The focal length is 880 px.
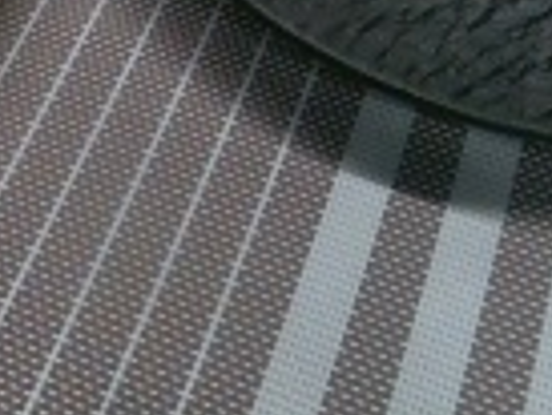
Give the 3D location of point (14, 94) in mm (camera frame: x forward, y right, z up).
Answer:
(185, -57, 24)

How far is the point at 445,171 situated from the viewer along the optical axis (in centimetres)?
19.7

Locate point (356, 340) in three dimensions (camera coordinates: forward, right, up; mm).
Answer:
(179, 14, -25)

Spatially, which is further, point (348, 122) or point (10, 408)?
point (348, 122)

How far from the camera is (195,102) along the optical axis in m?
0.192

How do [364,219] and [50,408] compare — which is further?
[364,219]

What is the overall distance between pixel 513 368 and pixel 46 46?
0.380 feet

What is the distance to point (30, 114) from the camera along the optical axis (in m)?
0.185

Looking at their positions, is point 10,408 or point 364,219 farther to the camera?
point 364,219

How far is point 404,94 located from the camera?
175 mm

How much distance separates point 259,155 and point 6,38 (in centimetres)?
6.3

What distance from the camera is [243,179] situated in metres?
0.188

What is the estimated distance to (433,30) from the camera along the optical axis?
0.188 m

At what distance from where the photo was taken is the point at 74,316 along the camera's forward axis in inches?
6.71

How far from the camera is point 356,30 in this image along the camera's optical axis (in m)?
0.181

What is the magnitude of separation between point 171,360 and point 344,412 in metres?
0.033

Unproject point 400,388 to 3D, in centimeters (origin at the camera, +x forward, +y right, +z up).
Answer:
(17.7, 2.2, -3.3)

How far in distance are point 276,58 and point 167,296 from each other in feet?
0.199

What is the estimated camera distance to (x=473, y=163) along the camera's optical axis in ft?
0.652
